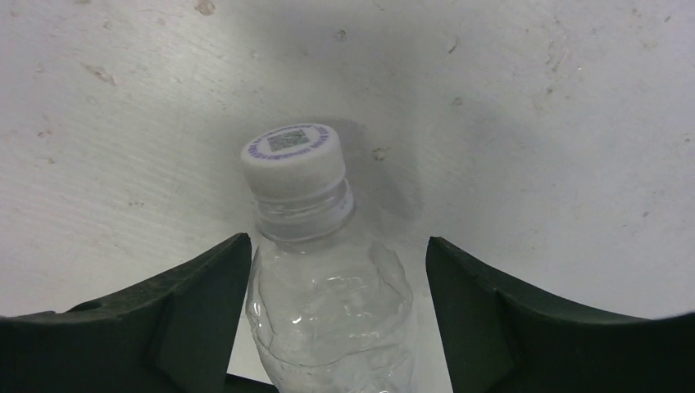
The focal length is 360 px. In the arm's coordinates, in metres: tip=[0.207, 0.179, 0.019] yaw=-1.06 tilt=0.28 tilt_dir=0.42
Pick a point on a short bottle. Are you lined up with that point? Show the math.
Short bottle: at (331, 314)
Where the gripper would land: (337, 239)
Offset right in the picture ~ -0.003 m
Offset up in the picture ~ -0.024 m
Picture right, in the arm's axes = (cos(yaw), sin(yaw)) = (cos(-1.06), sin(-1.06)) = (0.489, -0.872)
Picture up, in the arm's axes = (-sin(yaw), cos(yaw)) = (0.872, 0.489)
Move = offset right * picture right + offset up * picture up = -0.003 * (0.489, -0.872) + (-0.024) * (0.872, 0.489) = (-0.022, -0.009) m
Goal = tip + move = (0.207, 0.179) + (-0.022, -0.009) = (0.185, 0.170) m
Length of the move = sqrt((-0.022)**2 + (-0.009)**2) = 0.024 m
Lined up (within 0.02 m)? 0.024 >= 0.02, so no
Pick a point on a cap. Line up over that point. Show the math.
Cap: at (292, 164)
Where the gripper would land: (337, 239)
Offset right in the picture ~ -0.015 m
Offset up in the picture ~ 0.041 m
Picture right, in the arm's axes = (cos(yaw), sin(yaw)) = (cos(-1.06), sin(-1.06)) = (0.489, -0.872)
Picture up, in the arm's axes = (-sin(yaw), cos(yaw)) = (0.872, 0.489)
Move = offset right * picture right + offset up * picture up = -0.015 * (0.489, -0.872) + 0.041 * (0.872, 0.489) = (0.028, 0.033) m
Goal = tip + move = (0.207, 0.179) + (0.028, 0.033) = (0.235, 0.212) m
Length of the move = sqrt(0.028**2 + 0.033**2) = 0.043 m
Lined up before moving (within 0.02 m)? 0.043 >= 0.02, so no
